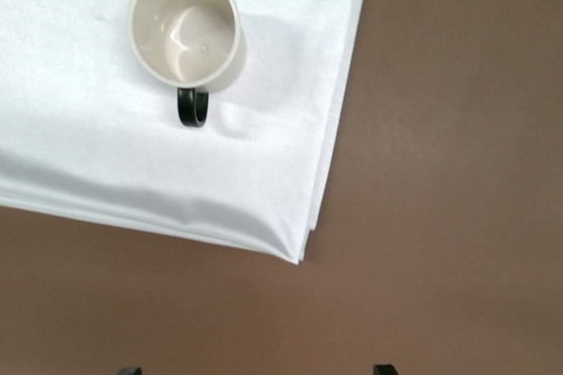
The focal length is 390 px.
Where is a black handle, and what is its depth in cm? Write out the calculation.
Position in the image: (192, 101)
Edges: (193, 89), (193, 126)
Apparent span = 126 - 89 = 37 px
Actual span ≈ 3.4 cm
Distance = focal length × actual span / apparent span = 390 × 3.4 / 37 = 35.8 cm
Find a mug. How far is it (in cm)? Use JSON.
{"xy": [187, 36], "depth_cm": 40.4}
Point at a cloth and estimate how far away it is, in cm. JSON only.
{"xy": [73, 134], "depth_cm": 42.2}
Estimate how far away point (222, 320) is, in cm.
46.5
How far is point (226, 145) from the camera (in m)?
0.42
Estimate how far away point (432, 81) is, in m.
0.41
